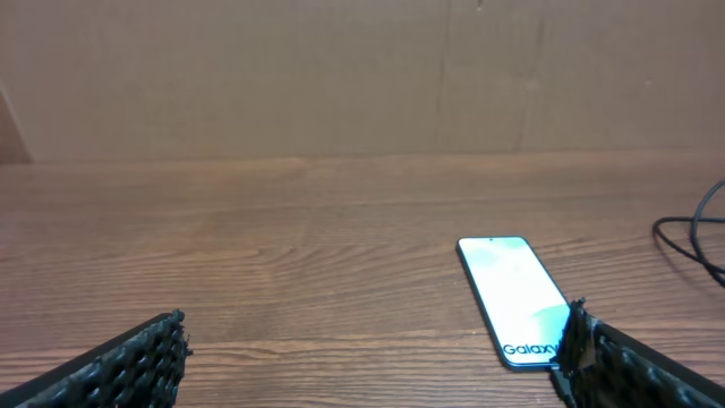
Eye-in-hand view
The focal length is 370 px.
Measured at the fingertips, my distance to the phone is 270 millimeters.
